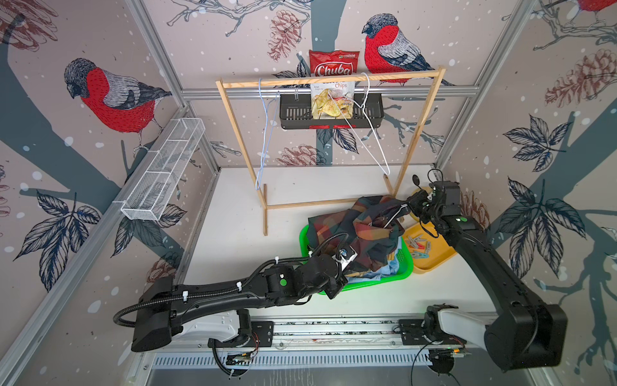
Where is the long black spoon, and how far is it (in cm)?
(415, 179), 107.3 cm
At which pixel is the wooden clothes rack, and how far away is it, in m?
(390, 197), 0.966 m
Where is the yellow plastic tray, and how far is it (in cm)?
(427, 251), 92.4 cm
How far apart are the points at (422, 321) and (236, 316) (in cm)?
58.7
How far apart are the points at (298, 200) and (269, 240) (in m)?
0.223
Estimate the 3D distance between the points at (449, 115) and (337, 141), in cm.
53.4
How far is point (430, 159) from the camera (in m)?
1.244
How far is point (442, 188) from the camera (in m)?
0.621
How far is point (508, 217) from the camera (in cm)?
84.2
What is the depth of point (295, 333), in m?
0.763
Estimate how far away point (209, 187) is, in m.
1.212
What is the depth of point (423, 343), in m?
0.730
